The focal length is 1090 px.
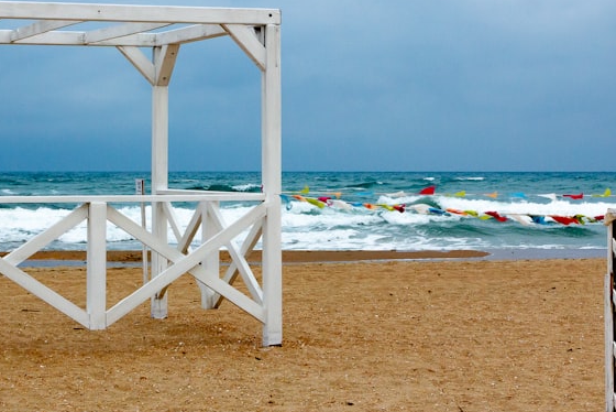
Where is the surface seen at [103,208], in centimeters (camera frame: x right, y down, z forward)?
(-157, 2, 834)

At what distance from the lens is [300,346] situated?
346 inches

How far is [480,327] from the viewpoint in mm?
9864

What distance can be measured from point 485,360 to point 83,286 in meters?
6.57

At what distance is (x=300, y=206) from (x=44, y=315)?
23.4 m

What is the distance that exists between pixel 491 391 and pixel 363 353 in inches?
60.9

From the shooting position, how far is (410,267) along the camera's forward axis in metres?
16.1

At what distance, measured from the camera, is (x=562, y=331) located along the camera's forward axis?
9685 mm

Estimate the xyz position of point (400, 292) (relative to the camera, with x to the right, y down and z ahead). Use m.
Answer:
(1.04, 0.97, 12.49)

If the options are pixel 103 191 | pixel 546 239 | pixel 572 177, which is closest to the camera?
pixel 546 239

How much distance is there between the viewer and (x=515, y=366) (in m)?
8.04

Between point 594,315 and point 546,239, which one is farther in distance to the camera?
point 546,239

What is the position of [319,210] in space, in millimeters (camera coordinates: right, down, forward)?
(332, 141, 32168)

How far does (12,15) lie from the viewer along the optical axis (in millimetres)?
7919

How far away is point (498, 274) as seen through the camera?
1476 cm

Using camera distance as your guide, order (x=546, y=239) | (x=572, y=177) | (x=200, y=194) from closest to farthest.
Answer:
(x=200, y=194) → (x=546, y=239) → (x=572, y=177)

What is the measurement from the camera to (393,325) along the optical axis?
9944 millimetres

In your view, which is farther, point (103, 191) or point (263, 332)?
point (103, 191)

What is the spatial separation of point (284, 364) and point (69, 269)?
27.4 ft

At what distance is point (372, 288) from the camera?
12963 mm

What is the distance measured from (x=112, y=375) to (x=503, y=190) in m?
49.1

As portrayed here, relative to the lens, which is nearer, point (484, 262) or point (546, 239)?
point (484, 262)

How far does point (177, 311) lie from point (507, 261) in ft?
24.9
